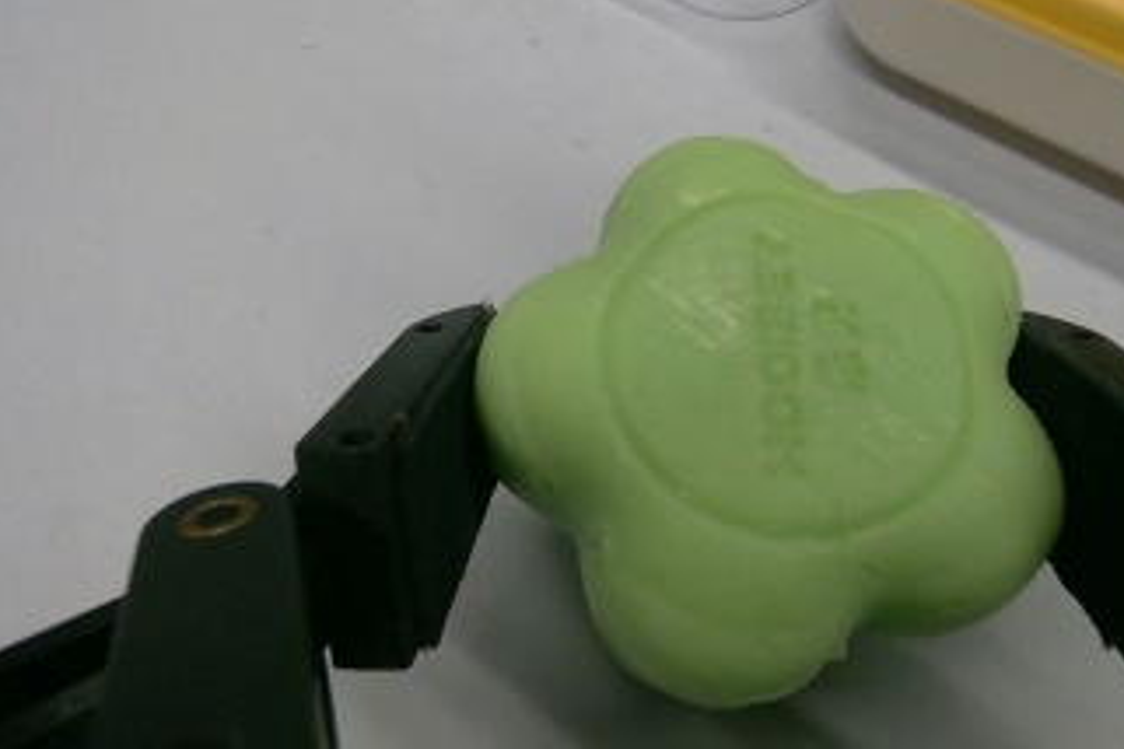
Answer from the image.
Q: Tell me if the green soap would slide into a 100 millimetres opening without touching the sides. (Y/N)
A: Y
